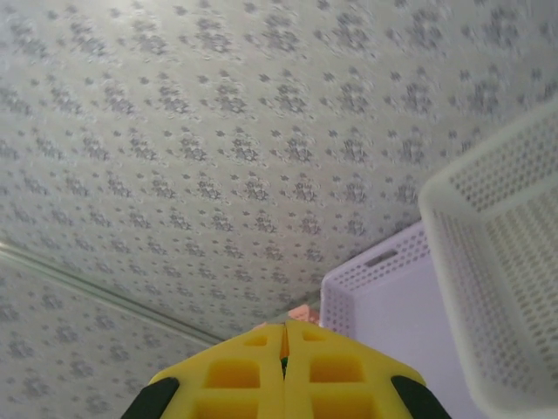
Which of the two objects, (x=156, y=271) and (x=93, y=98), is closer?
(x=93, y=98)

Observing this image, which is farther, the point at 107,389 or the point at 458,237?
the point at 107,389

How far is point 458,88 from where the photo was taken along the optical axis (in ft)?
1.47

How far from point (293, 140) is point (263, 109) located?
0.07 m

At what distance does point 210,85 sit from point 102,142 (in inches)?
8.99

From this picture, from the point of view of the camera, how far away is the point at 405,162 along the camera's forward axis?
1.759 ft

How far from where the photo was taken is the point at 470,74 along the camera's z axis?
434 mm

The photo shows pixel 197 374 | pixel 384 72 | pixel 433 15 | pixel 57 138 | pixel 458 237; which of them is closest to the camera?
pixel 197 374

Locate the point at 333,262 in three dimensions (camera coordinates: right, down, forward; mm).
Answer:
(113, 111, 725)

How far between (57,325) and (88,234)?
0.24 metres

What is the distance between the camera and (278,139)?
20.86 inches

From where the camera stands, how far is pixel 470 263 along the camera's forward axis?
46.7cm

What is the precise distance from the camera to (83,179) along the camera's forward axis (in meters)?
0.63

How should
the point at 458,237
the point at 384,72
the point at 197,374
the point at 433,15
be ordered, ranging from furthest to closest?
the point at 458,237 → the point at 384,72 → the point at 433,15 → the point at 197,374

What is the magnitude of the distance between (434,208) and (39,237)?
2.717 feet

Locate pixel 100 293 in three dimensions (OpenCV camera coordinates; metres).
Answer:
(-0.467, 0.218, 0.880)

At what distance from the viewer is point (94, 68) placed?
479 mm

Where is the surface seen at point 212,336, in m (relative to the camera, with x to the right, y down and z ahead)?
(-0.201, 0.375, 1.007)

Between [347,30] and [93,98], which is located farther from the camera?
[93,98]

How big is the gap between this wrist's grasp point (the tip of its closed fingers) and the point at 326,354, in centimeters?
2.4

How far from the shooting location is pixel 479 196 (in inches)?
20.68

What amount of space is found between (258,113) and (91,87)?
0.25 m

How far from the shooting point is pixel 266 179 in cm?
58.7

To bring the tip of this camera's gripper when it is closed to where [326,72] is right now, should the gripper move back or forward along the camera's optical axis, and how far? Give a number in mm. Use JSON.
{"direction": "forward", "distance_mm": 357}

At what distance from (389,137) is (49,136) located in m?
0.56

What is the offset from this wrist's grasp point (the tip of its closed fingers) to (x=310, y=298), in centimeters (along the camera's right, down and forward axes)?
(7.3, 17.7, 72.6)

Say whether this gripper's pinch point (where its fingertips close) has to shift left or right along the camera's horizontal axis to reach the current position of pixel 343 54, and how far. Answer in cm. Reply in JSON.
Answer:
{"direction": "right", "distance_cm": 8.0}
